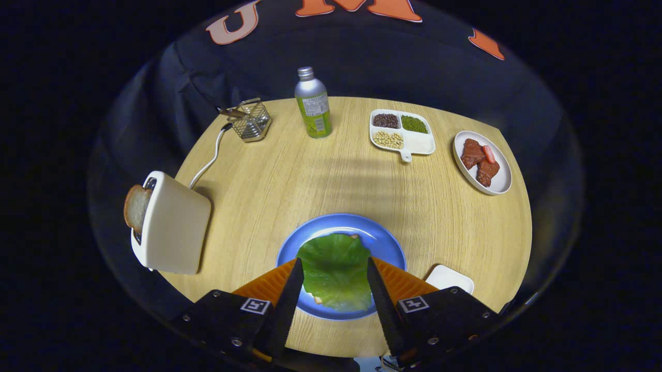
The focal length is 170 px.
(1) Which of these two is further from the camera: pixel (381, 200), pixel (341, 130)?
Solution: pixel (341, 130)
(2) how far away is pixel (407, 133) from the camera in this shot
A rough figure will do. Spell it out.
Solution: thirty-five centimetres
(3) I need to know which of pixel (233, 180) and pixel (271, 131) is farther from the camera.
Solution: pixel (271, 131)
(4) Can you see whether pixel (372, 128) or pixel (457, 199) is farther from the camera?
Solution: pixel (372, 128)
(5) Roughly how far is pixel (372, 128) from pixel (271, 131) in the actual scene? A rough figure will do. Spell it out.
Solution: twenty-seven centimetres
